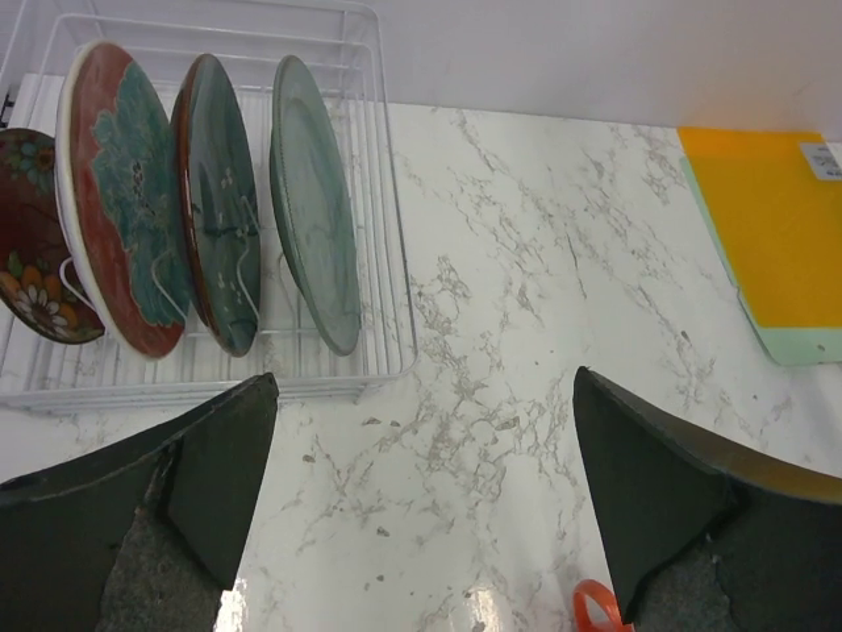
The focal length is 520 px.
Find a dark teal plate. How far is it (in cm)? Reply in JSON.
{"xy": [225, 198], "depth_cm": 39.9}
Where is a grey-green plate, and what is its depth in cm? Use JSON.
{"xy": [317, 203], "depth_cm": 37.6}
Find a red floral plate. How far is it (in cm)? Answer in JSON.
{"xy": [125, 198], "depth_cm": 37.1}
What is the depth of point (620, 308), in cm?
56.4
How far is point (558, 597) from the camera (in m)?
0.422
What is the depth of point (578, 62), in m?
0.608
